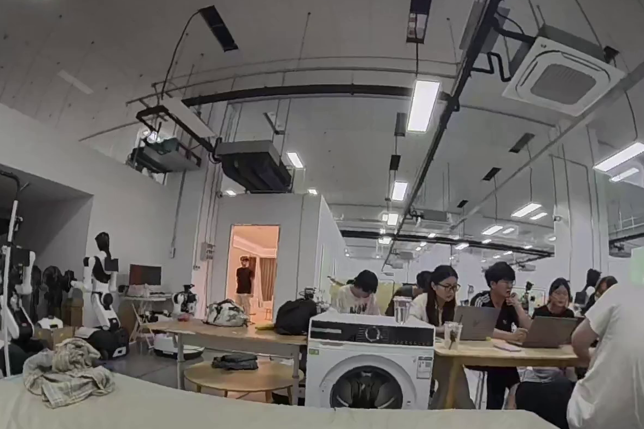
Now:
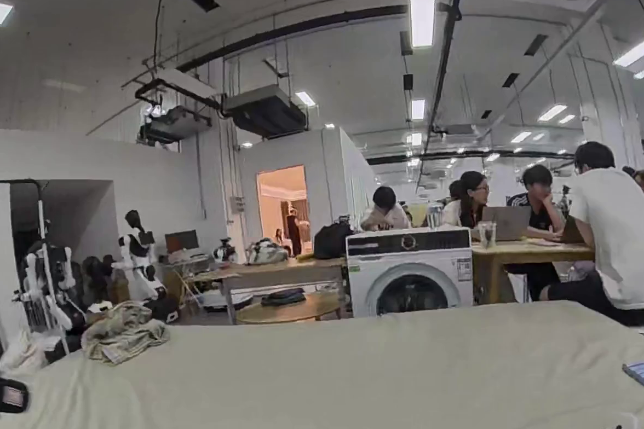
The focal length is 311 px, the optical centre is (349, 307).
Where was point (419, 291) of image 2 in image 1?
[375, 380]
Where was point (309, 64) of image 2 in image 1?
[306, 127]
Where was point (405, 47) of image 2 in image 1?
[399, 128]
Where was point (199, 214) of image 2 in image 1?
[167, 252]
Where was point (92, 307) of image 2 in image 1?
[42, 321]
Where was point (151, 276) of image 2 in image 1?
[107, 305]
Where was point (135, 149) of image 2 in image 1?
[122, 169]
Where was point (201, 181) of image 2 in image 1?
[177, 219]
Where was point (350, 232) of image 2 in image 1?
[315, 311]
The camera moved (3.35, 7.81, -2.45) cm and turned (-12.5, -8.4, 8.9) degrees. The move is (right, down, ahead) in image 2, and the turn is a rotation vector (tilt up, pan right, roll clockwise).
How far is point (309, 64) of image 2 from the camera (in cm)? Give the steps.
Same point in image 1: (306, 127)
Lens distortion: too large to triangulate
Depth by eye ~ 586.2 cm
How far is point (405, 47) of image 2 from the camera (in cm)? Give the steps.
Same point in image 1: (399, 128)
Lens distortion: too large to triangulate
Depth by eye ~ 550.4 cm
